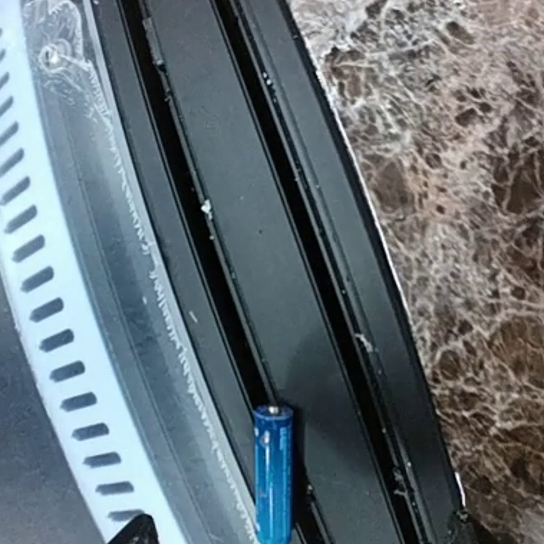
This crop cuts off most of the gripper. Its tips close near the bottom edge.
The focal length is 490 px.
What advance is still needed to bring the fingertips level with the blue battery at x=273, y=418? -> 37 millimetres
